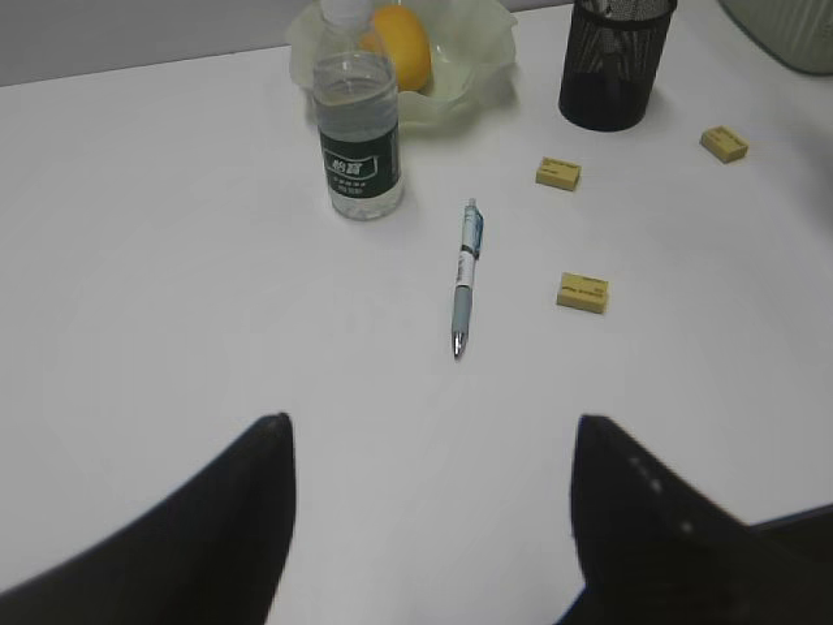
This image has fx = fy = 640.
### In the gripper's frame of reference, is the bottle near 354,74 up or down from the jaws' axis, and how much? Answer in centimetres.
Up by 5.6 cm

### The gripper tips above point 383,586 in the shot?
Yes

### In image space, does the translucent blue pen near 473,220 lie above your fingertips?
Yes

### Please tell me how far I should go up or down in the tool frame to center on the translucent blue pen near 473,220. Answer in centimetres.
Down by 5.1 cm

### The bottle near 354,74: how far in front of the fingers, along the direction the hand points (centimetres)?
33.7 cm

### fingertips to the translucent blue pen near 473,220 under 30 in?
Yes

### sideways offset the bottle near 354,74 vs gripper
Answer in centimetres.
Left by 4.5 cm

